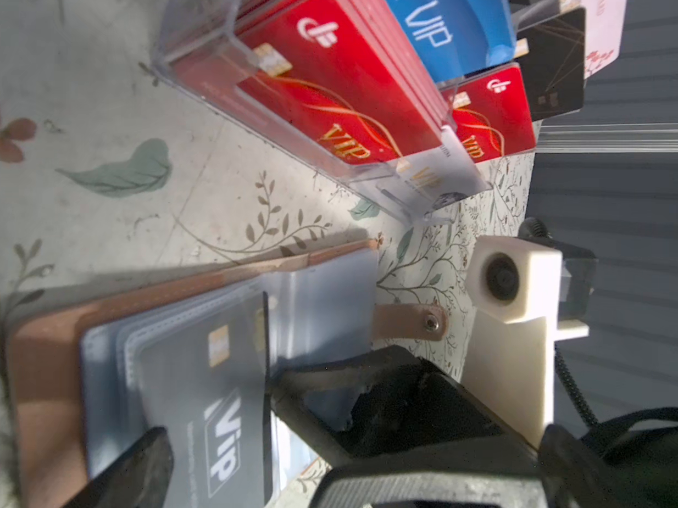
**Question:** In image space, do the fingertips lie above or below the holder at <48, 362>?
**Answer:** Below.

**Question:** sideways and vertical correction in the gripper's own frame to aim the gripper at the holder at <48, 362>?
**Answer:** Left by 0.073 m, up by 0.021 m.

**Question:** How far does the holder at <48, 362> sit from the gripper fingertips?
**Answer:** 0.077 m.

